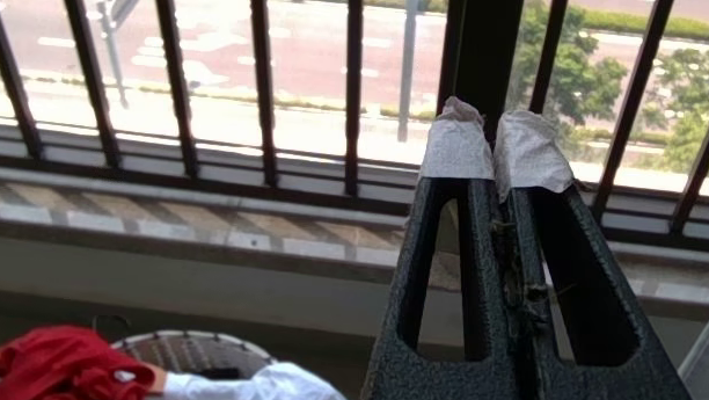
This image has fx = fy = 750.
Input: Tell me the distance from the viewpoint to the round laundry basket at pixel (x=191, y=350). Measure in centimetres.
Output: Approx. 101.4 cm.
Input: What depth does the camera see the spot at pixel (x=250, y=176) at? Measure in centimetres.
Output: Approx. 120.3 cm.
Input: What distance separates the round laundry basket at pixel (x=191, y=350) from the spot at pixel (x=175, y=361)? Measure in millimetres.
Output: Approx. 27 mm.
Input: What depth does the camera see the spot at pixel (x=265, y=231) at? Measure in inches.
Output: Approx. 47.1 in.
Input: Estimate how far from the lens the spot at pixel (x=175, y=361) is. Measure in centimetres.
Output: Approx. 102.0 cm.
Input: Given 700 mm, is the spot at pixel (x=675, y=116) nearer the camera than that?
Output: No.
